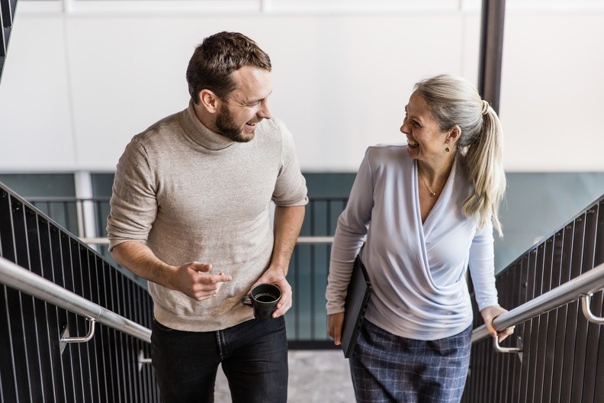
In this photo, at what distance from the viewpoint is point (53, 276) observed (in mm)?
1838

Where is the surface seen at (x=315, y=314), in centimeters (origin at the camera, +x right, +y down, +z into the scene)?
(11, 95, 523)

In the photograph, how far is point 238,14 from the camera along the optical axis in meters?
3.96

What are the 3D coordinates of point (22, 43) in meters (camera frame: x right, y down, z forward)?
(-1.82, -1.02, 4.02)

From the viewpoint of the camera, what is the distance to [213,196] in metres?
1.78

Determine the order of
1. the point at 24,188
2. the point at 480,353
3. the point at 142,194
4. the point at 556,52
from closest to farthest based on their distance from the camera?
1. the point at 142,194
2. the point at 480,353
3. the point at 556,52
4. the point at 24,188

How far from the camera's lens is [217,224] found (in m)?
1.80

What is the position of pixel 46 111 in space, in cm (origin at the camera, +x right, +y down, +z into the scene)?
(-173, -60, 417)

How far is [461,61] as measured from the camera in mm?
3963

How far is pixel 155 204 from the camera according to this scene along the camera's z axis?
5.77 ft

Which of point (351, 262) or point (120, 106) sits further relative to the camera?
point (120, 106)

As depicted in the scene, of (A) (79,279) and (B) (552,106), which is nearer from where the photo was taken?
(A) (79,279)

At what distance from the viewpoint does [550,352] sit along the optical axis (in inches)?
81.5

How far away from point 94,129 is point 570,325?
3.34 metres

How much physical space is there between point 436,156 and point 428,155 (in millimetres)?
44

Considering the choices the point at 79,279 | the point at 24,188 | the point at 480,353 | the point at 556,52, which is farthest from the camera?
the point at 24,188

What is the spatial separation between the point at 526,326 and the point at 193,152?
1.40 meters

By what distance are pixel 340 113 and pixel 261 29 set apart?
0.75m

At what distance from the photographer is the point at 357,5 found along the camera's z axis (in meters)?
3.93

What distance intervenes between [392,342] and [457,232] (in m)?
0.39

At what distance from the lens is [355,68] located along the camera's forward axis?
4.02 meters

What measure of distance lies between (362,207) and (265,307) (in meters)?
0.42

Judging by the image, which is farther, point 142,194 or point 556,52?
point 556,52
